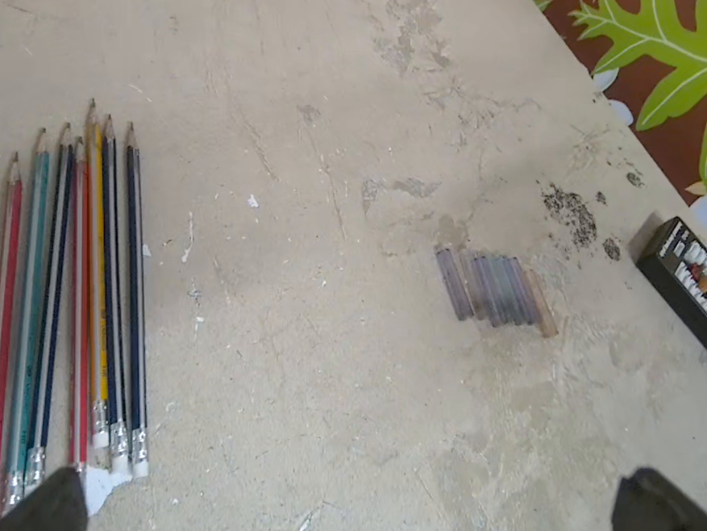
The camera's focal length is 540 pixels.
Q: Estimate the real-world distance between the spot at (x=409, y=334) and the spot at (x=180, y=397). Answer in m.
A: 0.143 m
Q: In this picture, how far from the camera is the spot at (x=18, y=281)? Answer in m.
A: 0.274 m
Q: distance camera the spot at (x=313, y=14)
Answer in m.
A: 0.430 m
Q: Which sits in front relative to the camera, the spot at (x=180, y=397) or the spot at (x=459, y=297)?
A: the spot at (x=180, y=397)
